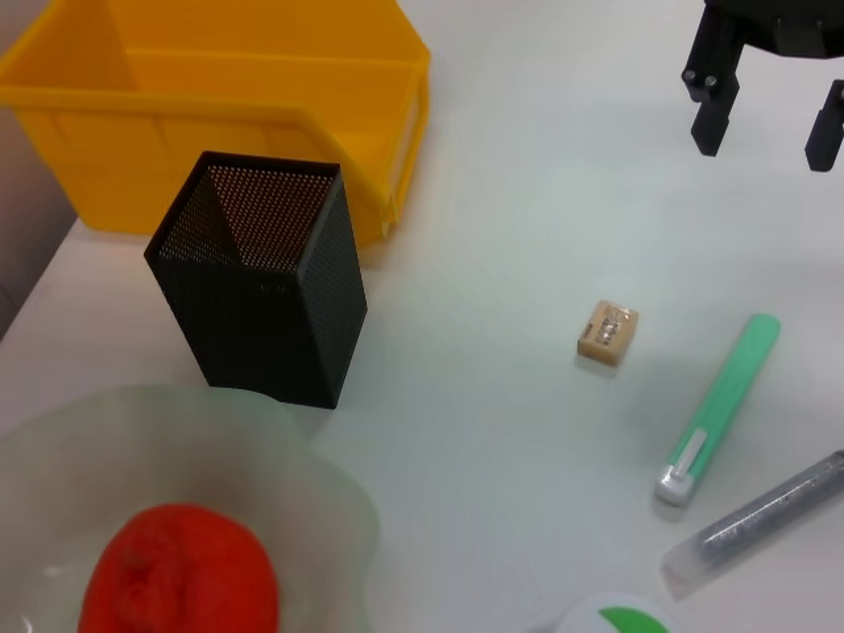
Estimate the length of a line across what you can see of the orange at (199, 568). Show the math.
Real size: about 7.0 cm
Edges: (96, 568), (272, 568)
Apparent size = 272 - 96 = 176 px
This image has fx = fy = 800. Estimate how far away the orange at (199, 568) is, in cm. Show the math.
Depth = focal length * real size / apparent size = 800 * 7.0 / 176 = 31.8 cm
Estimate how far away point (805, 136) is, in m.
0.529
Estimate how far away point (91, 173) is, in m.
0.471
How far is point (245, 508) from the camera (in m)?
0.374
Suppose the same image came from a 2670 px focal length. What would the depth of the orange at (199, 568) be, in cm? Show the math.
Depth = focal length * real size / apparent size = 2670 * 7.0 / 176 = 106.2 cm
